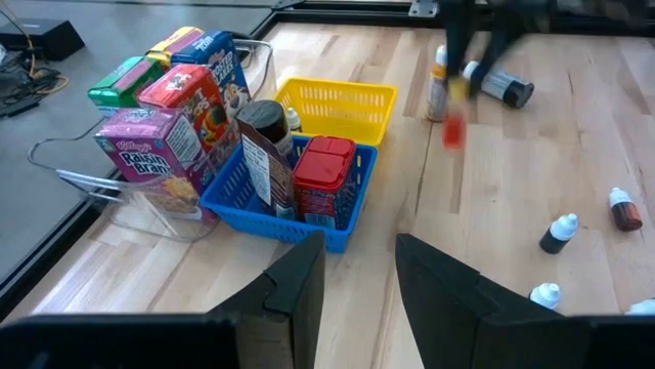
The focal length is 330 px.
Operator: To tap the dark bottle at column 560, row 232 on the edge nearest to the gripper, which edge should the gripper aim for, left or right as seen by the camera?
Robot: left
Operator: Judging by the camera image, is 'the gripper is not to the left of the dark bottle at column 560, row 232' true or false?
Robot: false
